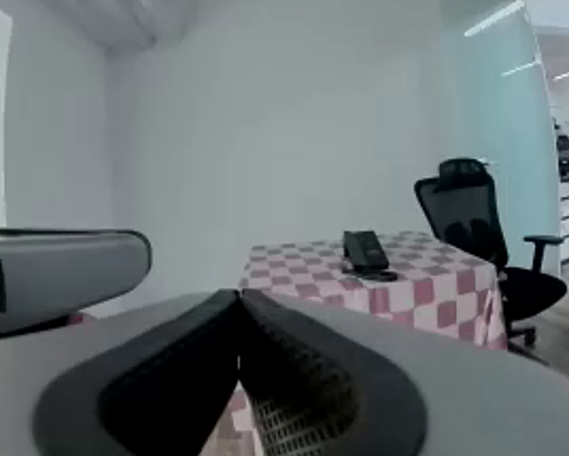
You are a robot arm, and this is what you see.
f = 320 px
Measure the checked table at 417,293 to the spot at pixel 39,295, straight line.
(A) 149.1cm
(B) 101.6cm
(B) 101.6cm

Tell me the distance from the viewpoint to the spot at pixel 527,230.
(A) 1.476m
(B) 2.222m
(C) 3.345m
(B) 2.222m

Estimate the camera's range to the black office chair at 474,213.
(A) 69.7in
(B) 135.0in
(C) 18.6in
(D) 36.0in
(A) 69.7in

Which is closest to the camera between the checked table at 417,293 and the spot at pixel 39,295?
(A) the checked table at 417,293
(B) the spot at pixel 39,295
(B) the spot at pixel 39,295

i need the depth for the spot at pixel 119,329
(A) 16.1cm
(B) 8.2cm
(B) 8.2cm

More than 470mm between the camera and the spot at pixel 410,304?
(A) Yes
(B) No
(A) Yes

